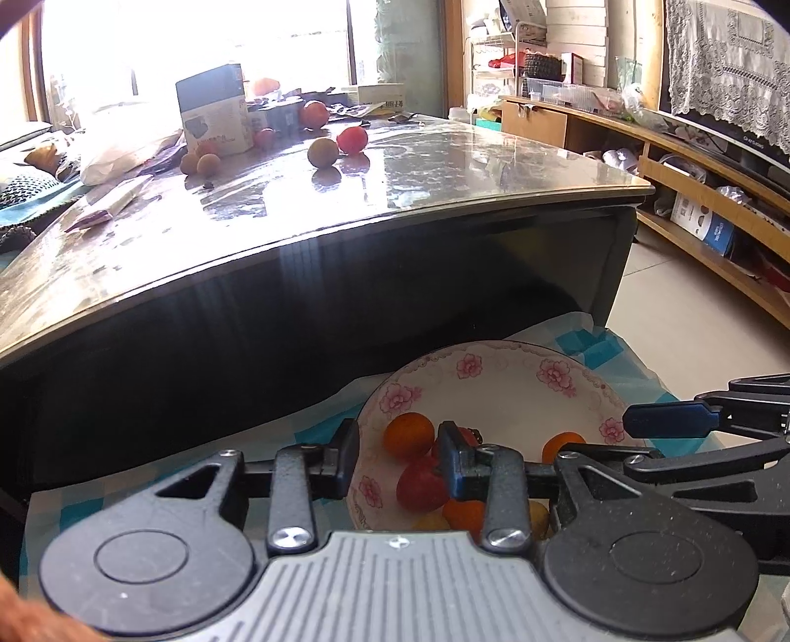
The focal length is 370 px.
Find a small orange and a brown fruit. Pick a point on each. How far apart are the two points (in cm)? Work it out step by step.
Small orange: pixel (410, 435), depth ≈ 20.8 cm
Brown fruit: pixel (322, 154), depth ≈ 25.0 cm
Gap across the image ≈ 20.7 cm
Depth gap = 25.0 − 20.8 = 4.2 cm
Distance = √(gap across the image² + depth gap²) = √(20.7² + 4.2²) = 21.1 cm
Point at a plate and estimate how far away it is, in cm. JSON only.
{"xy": [511, 391], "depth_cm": 24.8}
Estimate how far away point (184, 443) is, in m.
0.22
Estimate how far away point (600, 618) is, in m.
0.04
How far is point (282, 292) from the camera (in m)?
0.18
